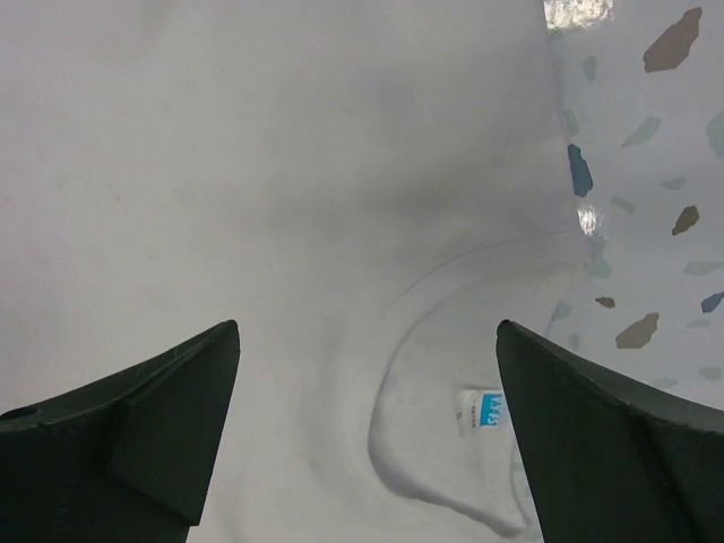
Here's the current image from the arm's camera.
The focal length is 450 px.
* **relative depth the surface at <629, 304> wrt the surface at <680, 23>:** 4.4 centimeters
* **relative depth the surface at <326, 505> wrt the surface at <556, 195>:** 10.6 centimeters
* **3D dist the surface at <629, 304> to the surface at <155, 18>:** 24.1 centimeters
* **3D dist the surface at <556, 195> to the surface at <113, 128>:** 20.6 centimeters
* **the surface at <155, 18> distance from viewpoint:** 18.7 centimeters
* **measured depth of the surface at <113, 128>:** 21.1 centimeters
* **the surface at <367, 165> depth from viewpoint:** 19.5 centimeters
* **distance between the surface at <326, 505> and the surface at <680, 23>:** 30.8 centimeters
